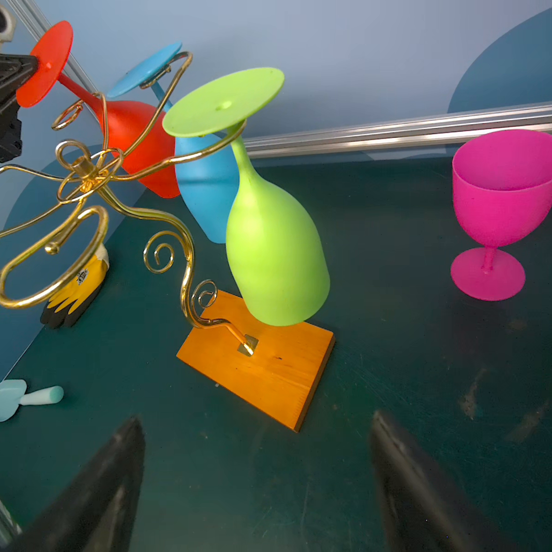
To shove the pink goblet toward the middle of the image, which side of it do you press on, right or left? -> right
From the wrist camera's view, if the gripper slides left, is it moving toward or away from the pink goblet? -> away from
